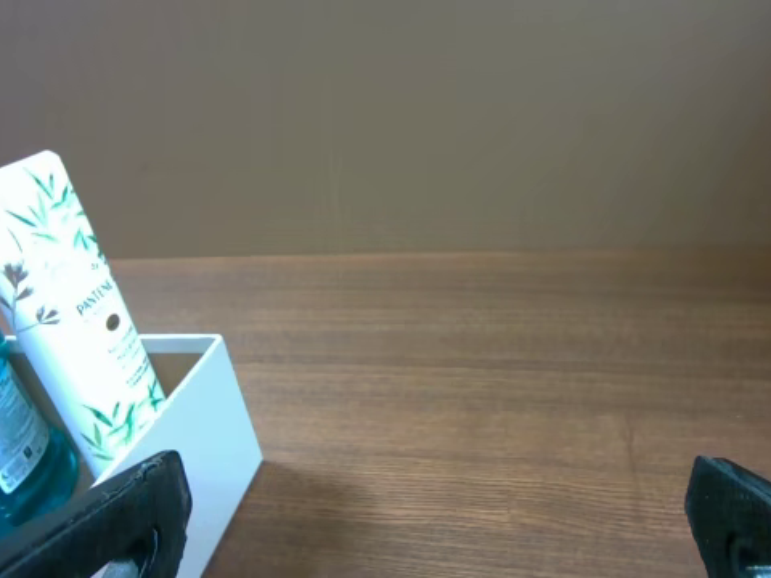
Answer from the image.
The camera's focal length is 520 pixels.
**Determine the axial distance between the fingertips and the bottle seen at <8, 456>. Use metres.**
About 0.148 metres

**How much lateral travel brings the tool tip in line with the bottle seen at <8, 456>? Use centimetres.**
Left 24.7 centimetres

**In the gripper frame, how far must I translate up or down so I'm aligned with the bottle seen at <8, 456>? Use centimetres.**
Down 13.4 centimetres

